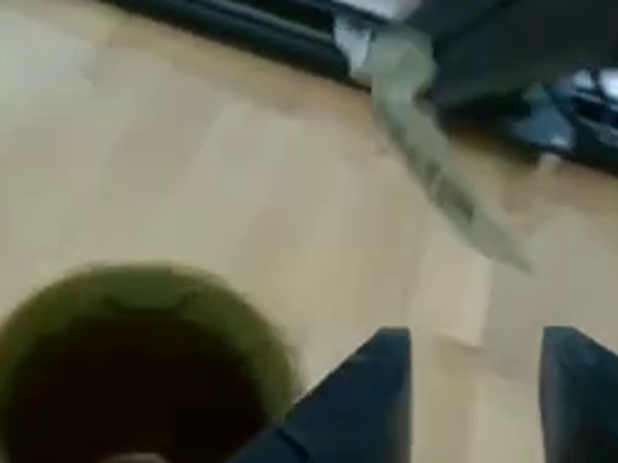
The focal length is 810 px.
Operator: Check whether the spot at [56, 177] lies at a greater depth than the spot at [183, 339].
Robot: Yes.
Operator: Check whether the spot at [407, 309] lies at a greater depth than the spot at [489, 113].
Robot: No.
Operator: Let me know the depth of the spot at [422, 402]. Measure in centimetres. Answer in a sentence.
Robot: The spot at [422, 402] has a depth from the camera of 40.4cm.
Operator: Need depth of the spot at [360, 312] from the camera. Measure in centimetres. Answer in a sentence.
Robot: The distance from the camera to the spot at [360, 312] is 43.5cm.
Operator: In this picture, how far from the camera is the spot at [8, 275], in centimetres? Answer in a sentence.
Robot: The distance between the lens and the spot at [8, 275] is 40.7cm.
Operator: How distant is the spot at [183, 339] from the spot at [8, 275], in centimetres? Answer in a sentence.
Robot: Between the spot at [8, 275] and the spot at [183, 339], the distance is 14.6cm.
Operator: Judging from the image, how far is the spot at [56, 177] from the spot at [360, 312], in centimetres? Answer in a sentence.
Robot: The distance of the spot at [56, 177] from the spot at [360, 312] is about 18.3cm.
